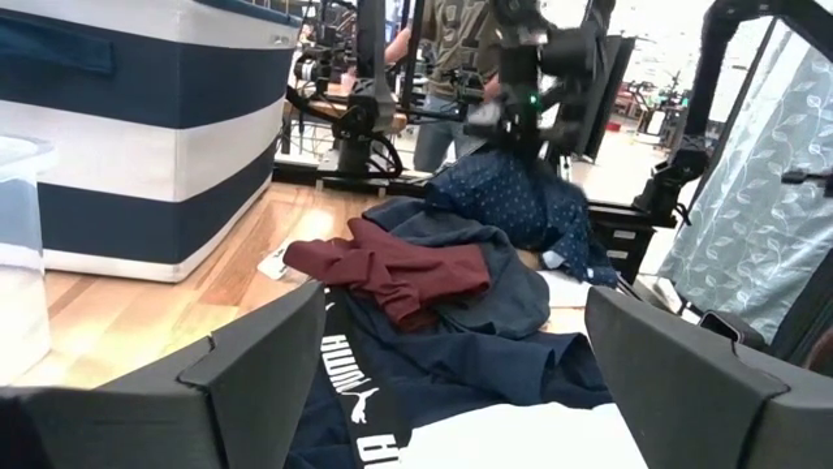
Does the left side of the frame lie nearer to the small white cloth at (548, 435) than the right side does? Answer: No.
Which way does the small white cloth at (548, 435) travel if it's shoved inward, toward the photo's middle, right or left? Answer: Left.
